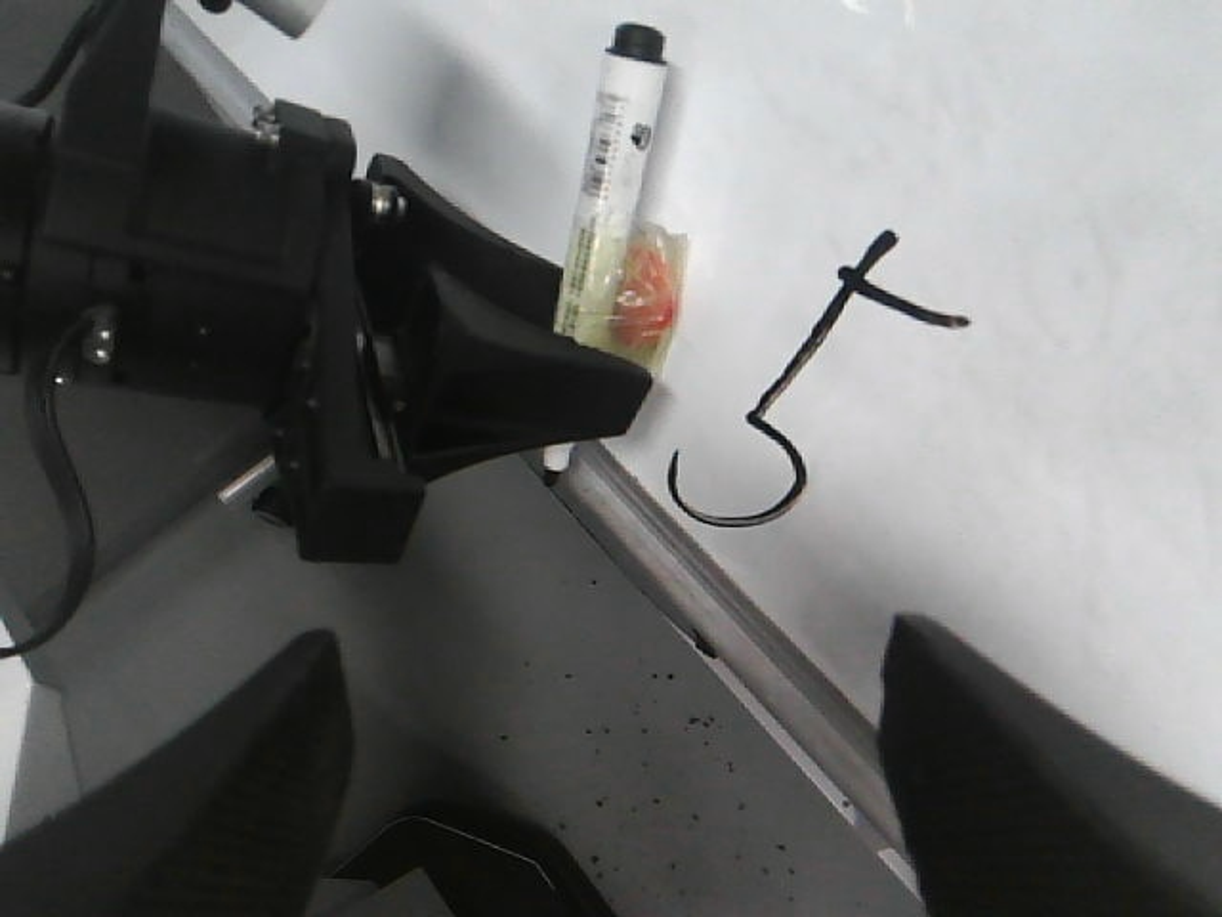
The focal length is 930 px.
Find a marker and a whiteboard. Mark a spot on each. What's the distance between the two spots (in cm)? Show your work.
Marker: pixel (634, 67), depth ~ 22.8 cm
Whiteboard: pixel (1016, 476), depth ~ 20.9 cm
Gap across the image ~ 13.0 cm
Depth gap = 22.8 - 20.9 = 1.9 cm
Straight-line distance = sqrt(gap across the image**2 + depth gap**2) = sqrt(13.0**2 + 1.9**2) = 13.1 cm
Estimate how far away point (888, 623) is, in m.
0.237
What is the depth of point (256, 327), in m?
0.205
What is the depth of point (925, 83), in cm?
20.6
